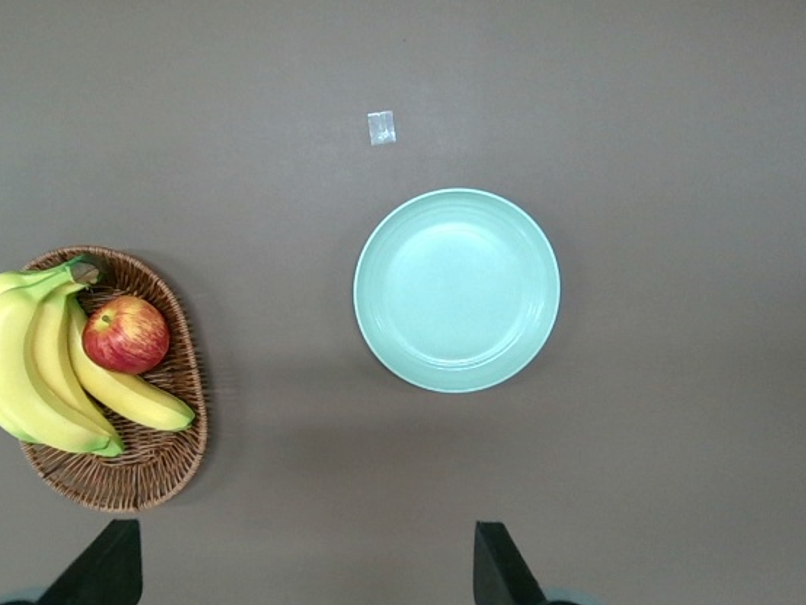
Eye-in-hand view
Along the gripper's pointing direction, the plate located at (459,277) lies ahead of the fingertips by 0.403m.
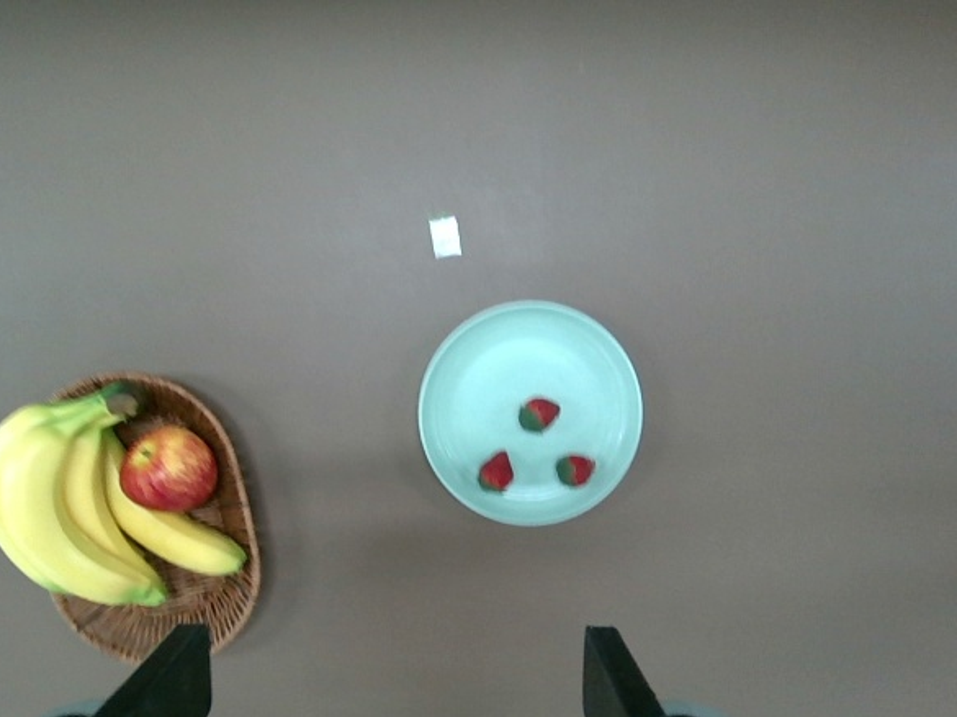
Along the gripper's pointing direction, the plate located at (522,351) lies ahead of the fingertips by 0.417m.
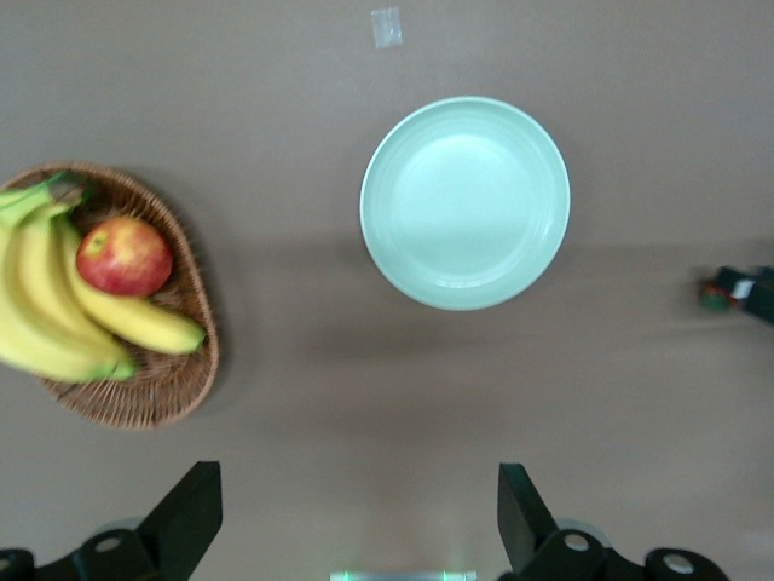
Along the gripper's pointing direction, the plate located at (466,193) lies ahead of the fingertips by 0.305m.
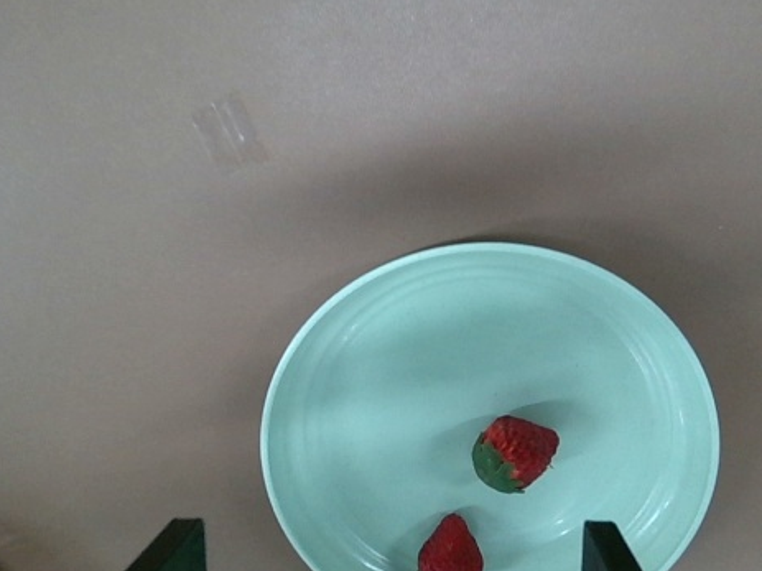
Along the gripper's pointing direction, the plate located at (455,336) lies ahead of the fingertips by 0.121m.
